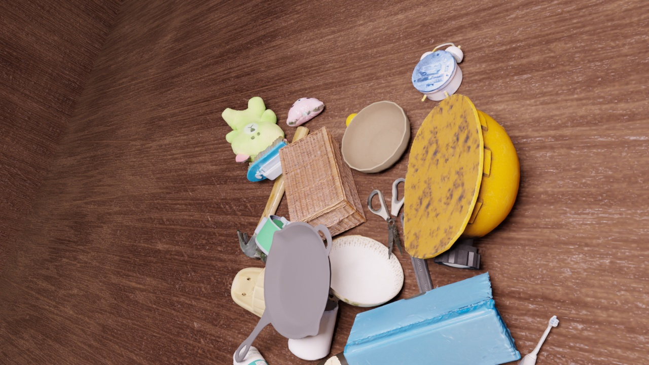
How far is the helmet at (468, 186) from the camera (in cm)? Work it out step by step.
Edge pixels: (451, 95), (450, 248)
True size ≈ 23.5 cm
Apparent size = √((451 - 450)² + (248 - 95)²) = 153 px
Focal length ≈ 470 px
Depth = focal length · true size / apparent size = 470 · 23.5 / 153 = 72.2 cm
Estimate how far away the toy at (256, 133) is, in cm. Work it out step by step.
Edge pixels: (227, 108), (252, 160)
True size ≈ 14.8 cm
Apparent size = √((252 - 227)² + (160 - 108)²) = 58 px
Depth = focal length · true size / apparent size = 470 · 14.8 / 58 = 119.9 cm
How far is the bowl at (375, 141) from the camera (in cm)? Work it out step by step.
Edge pixels: (376, 102), (376, 172)
True size ≈ 14.1 cm
Apparent size = 172 - 102 = 70 px
Depth = focal length · true size / apparent size = 470 · 14.1 / 70 = 94.7 cm
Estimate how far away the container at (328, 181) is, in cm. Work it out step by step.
Edge pixels: (303, 137), (333, 236)
True size ≈ 20.6 cm
Apparent size = √((333 - 303)² + (236 - 137)²) = 103 px
Depth = focal length · true size / apparent size = 470 · 20.6 / 103 = 94.0 cm
